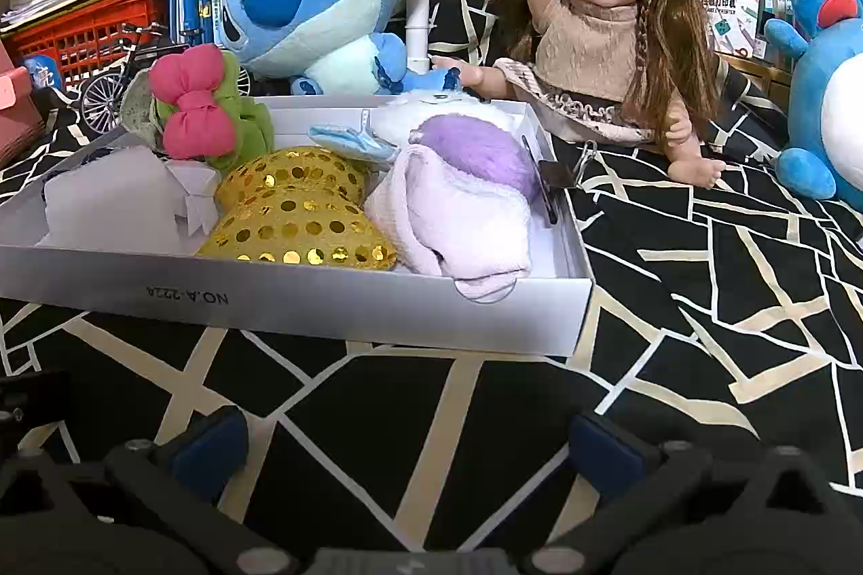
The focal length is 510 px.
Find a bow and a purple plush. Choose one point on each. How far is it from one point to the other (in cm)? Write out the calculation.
Bow: pixel (186, 80), depth: about 23.7 cm
Purple plush: pixel (472, 144), depth: about 22.2 cm
Difference across the image: about 15.7 cm
Depth difference = 23.7 - 22.2 = 1.5 cm
Distance = sqrt(difference across the image^2 + depth difference^2) = sqrt(15.7^2 + 1.5^2) = 15.8 cm
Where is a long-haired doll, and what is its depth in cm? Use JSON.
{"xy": [605, 3], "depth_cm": 31.5}
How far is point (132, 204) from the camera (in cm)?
20.3
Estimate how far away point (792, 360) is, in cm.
18.0
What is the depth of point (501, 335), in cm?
17.7
